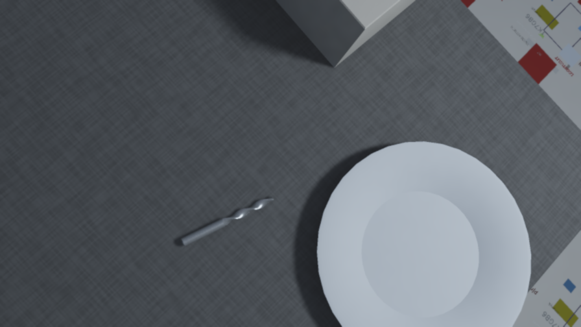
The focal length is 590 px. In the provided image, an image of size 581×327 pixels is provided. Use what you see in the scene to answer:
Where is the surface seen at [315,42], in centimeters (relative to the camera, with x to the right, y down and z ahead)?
(1.9, -9.2, 44.8)

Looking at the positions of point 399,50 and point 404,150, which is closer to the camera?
point 404,150

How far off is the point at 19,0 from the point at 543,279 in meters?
1.07

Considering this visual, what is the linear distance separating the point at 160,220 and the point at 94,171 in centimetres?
5.7

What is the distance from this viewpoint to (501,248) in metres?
0.44

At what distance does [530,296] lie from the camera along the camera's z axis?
114.7 cm

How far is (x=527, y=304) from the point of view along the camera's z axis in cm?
114.3

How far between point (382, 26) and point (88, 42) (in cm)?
21.9

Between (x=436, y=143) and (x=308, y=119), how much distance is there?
0.323ft

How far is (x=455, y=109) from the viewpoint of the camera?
1.531 ft

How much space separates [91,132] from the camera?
1.346 ft

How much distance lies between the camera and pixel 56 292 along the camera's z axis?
38.8 centimetres

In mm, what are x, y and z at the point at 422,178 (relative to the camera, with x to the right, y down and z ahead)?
(99, 11, 442)

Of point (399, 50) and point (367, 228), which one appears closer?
point (367, 228)

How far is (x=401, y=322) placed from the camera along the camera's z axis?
1.384 feet

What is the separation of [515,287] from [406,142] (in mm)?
134

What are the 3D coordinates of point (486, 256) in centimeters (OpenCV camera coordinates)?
(14.8, 7.0, 44.4)

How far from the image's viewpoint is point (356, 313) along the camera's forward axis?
16.19 inches

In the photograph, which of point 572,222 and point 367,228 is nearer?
point 367,228

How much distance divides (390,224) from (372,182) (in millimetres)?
34

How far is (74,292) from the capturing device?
390mm
